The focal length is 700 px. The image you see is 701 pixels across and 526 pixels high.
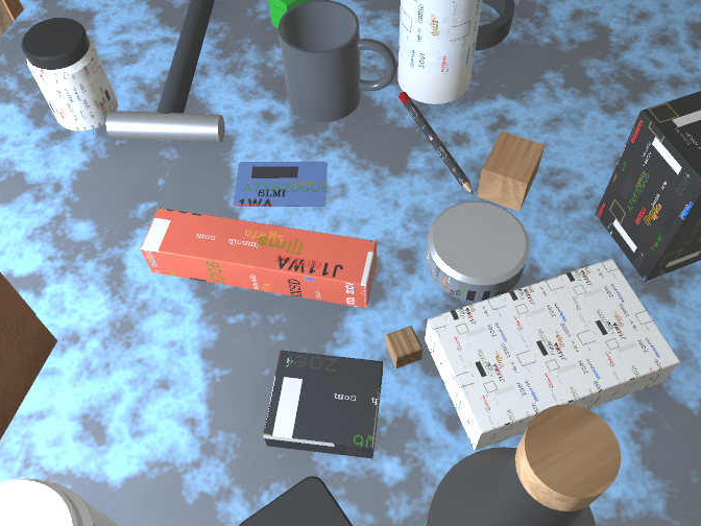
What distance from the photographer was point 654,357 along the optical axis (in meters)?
0.52

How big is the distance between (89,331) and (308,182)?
236 mm

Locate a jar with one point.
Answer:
[69, 73]

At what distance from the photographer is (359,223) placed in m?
0.64

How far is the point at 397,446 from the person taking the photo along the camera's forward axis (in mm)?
530

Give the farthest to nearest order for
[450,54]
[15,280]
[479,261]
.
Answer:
[450,54], [15,280], [479,261]

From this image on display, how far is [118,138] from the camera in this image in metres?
0.70

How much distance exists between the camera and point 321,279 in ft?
1.86

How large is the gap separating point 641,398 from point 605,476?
361 millimetres

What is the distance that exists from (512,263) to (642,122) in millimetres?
145

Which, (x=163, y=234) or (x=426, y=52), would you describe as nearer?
(x=163, y=234)

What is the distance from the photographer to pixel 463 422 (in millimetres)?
532

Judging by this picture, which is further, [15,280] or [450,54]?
[450,54]

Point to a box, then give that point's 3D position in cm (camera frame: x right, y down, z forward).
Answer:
(261, 257), at (-7.3, -0.5, 57.9)

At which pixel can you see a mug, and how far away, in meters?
(331, 71), 0.657 meters

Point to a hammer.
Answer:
[175,93]

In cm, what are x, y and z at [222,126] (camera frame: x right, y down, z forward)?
(-12.6, -13.4, 69.7)

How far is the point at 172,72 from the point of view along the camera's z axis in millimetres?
720

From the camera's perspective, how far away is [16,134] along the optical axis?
0.71 meters

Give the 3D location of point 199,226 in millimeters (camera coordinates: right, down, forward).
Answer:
(-128, -30, 598)

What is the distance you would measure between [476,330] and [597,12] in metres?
0.46
